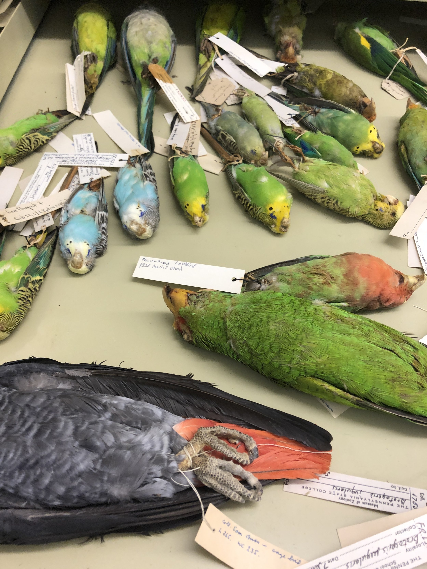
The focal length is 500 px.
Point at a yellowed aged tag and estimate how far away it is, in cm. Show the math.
Pixel: (216, 91)
Opposite edges: (196, 100), (233, 83)
Size in pixels = sqrt((233 - 196)^2 + (100 - 83)^2) = 41 px
True size: about 4.3 cm
Depth = focal length * true size / size in pixels = 500 * 4.3 / 41 = 52.4 cm
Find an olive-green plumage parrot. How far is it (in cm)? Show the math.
Pixel: (343, 192)
Opposite edges: (273, 164), (399, 216)
Size in pixels = sqrt((399 - 273)^2 + (216 - 164)^2) = 136 px
True size: about 11.9 cm
Depth = focal length * true size / size in pixels = 500 * 11.9 / 136 = 43.8 cm
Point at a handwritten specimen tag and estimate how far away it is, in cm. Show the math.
Pixel: (190, 273)
Opposite edges: (135, 267), (241, 281)
Size in pixels = sqrt((241 - 135)^2 + (281 - 267)^2) = 107 px
True size: about 8.8 cm
Depth = focal length * true size / size in pixels = 500 * 8.8 / 107 = 41.1 cm
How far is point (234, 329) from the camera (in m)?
0.35
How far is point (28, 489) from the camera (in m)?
0.29
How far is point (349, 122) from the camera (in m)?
0.47
